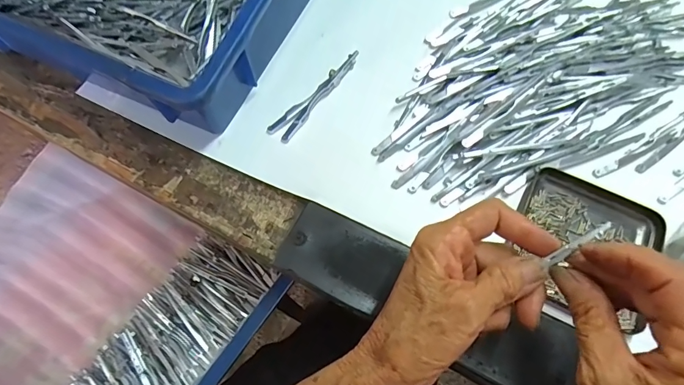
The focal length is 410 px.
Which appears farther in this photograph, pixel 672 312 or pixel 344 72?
pixel 344 72

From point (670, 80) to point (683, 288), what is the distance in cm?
27.1

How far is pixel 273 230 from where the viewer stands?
31.3 centimetres

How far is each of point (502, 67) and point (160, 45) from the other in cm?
29.1

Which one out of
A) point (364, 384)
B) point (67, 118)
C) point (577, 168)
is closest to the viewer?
point (364, 384)

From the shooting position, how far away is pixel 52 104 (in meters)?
0.362

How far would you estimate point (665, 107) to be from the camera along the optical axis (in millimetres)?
343

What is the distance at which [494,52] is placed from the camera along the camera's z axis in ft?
1.153

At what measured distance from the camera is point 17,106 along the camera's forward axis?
1.178ft

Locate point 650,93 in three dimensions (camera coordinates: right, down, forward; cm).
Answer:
(26.4, -8.5, 34.9)

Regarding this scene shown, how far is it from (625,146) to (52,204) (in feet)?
1.863

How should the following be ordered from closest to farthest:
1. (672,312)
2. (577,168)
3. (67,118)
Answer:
(672,312) < (577,168) < (67,118)

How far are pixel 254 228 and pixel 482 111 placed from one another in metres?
0.203

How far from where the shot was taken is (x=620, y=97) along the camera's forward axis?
13.62 inches

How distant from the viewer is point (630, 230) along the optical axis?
30.4 centimetres

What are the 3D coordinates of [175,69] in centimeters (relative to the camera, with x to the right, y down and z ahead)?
(-14.4, -10.7, 36.1)

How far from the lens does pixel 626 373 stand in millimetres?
181

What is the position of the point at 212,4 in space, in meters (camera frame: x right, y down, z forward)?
(-0.111, -0.161, 0.356)

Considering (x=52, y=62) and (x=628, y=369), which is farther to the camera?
(x=52, y=62)

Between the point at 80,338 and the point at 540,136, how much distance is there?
500mm

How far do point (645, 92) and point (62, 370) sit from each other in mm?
629

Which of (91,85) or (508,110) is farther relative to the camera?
(91,85)

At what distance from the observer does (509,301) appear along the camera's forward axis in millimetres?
211
